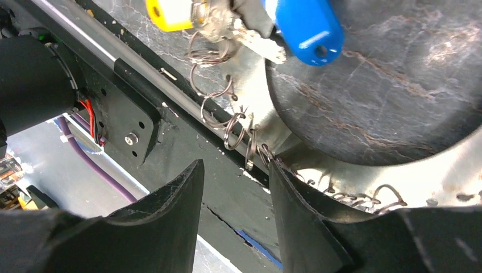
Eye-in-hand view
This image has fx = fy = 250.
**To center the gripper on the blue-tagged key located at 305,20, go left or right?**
right

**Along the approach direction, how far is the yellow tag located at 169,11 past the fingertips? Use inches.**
2.1

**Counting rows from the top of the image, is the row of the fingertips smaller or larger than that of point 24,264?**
smaller

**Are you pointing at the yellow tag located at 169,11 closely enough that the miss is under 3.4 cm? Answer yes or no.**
no

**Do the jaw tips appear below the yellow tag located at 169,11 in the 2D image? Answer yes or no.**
yes

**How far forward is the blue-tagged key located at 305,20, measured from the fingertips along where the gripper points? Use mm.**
7

